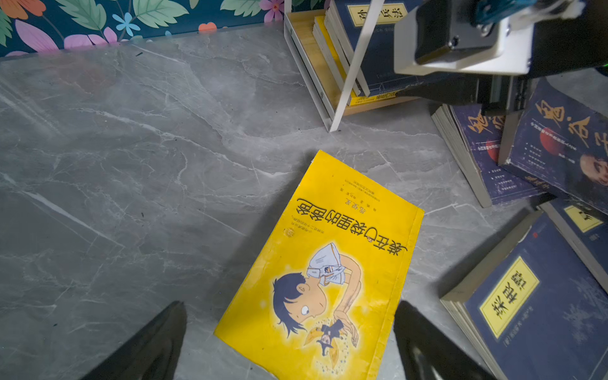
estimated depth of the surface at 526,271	24.8 cm.
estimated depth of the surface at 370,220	24.5 cm.
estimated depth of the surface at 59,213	21.5 cm.
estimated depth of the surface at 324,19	30.8 cm.
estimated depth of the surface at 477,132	31.2 cm.
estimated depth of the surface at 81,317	18.3 cm.
